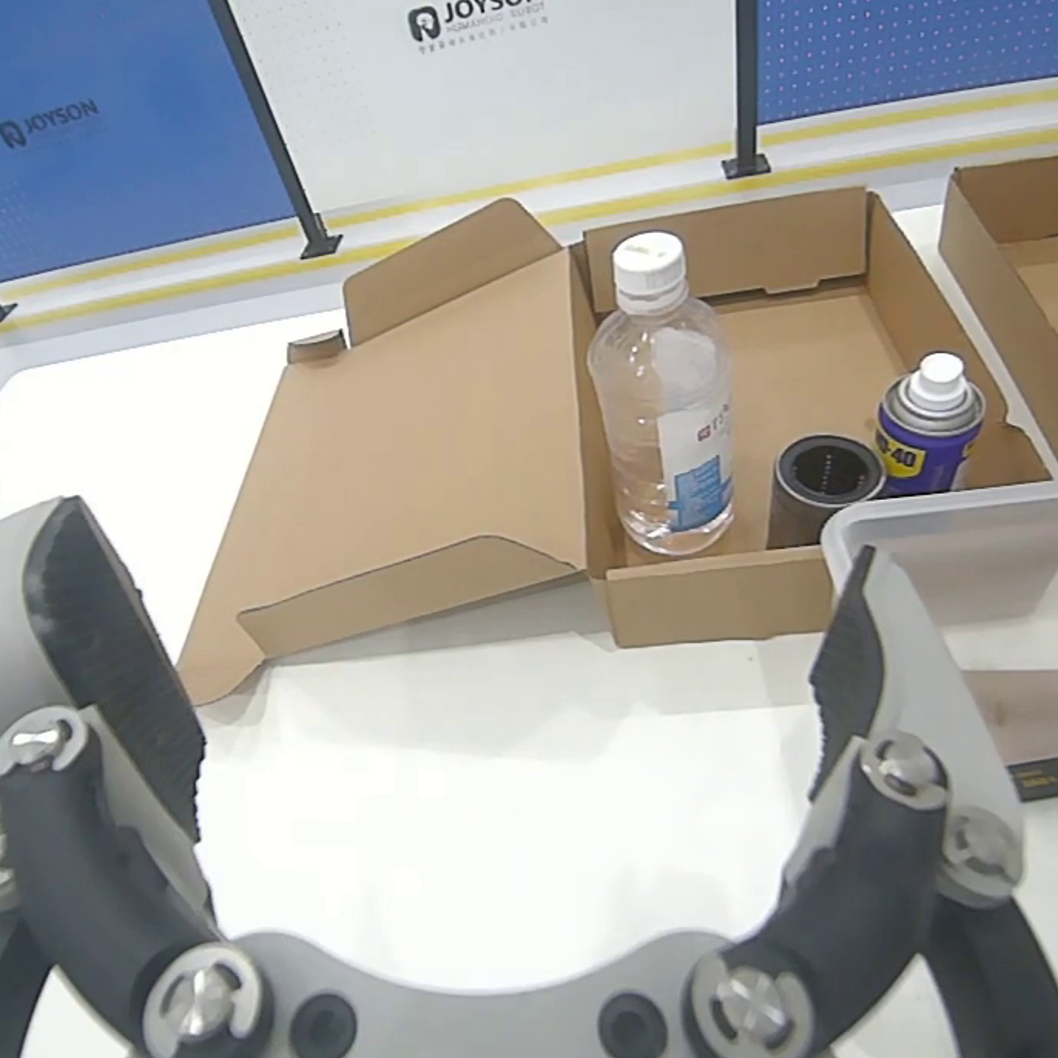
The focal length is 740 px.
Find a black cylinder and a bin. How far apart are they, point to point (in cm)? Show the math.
Black cylinder: at (815, 488), depth ≈ 37.1 cm
Bin: at (1051, 498), depth ≈ 29.0 cm
Gap across the image ≈ 6.1 cm
Depth gap = 37.1 - 29.0 = 8.1 cm
Total distance = sqrt(gap across the image^2 + depth gap^2) = sqrt(6.1^2 + 8.1^2) = 10.1 cm
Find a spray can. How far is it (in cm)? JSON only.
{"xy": [930, 426], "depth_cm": 33.1}
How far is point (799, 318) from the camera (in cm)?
53.6
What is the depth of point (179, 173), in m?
2.576
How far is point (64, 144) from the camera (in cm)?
252.7
